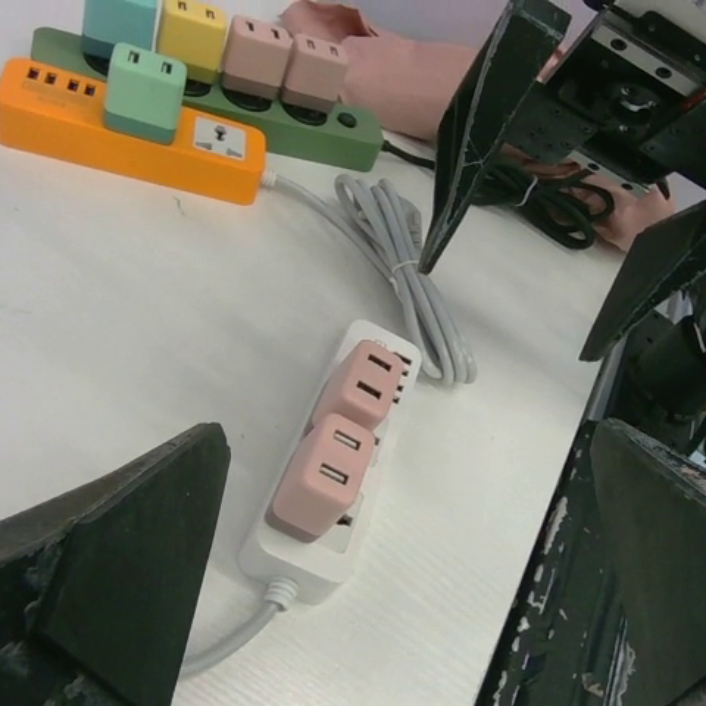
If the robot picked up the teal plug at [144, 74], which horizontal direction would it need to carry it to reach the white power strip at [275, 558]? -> right
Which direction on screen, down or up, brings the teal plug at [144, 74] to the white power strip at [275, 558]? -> down
